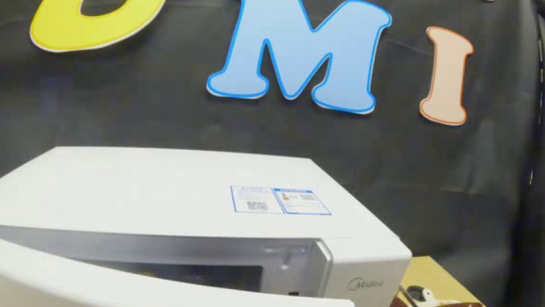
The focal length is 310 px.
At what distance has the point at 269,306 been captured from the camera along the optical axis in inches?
5.55

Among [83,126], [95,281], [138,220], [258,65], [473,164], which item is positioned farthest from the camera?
[473,164]

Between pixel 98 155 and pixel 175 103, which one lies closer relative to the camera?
pixel 98 155

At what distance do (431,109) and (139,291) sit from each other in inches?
29.67

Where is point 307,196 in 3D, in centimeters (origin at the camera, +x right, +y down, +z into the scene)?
(3.6, 5.1, 31.2)

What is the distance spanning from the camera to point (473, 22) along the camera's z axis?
2.192ft

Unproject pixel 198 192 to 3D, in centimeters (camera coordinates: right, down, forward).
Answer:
(-7.3, 4.1, 28.5)

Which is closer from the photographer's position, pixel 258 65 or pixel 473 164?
pixel 258 65

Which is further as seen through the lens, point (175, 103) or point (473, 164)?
point (473, 164)

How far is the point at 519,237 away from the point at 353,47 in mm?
814

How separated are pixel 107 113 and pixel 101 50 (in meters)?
0.143

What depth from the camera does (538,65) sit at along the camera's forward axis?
2.351 feet

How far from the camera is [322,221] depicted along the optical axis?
24.9cm

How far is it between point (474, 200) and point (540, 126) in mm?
381

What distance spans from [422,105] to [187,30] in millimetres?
561

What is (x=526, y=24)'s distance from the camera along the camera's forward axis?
2.235 ft

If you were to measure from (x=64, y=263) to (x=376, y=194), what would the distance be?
666 mm

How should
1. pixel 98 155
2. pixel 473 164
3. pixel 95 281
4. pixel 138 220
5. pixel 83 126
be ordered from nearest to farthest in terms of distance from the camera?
pixel 95 281 → pixel 138 220 → pixel 98 155 → pixel 83 126 → pixel 473 164

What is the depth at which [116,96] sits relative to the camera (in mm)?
513

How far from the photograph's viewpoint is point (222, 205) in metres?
0.261

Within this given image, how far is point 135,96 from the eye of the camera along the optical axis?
0.529m

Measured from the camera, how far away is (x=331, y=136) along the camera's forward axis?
2.115ft

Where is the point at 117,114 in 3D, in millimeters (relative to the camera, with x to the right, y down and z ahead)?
(-296, -98, 521)
